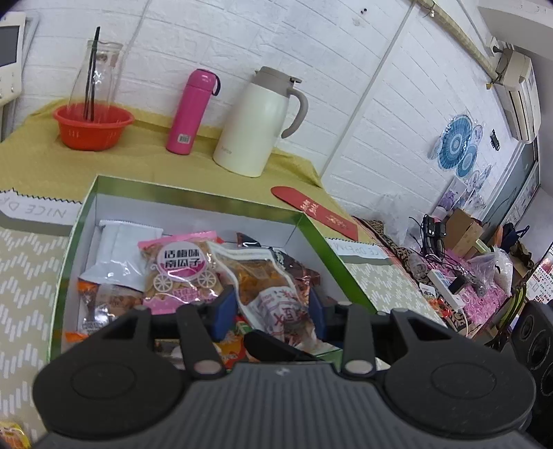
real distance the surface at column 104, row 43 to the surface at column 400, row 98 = 34.8 in
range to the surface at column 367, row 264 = 19.0 in
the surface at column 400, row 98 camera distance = 30.0 in
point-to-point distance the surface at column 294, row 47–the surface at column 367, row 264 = 22.1 in
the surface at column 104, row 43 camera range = 10.8 in
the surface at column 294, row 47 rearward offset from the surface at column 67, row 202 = 11.9 in
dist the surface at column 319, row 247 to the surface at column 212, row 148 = 17.0 in
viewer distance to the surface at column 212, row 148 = 24.3 in
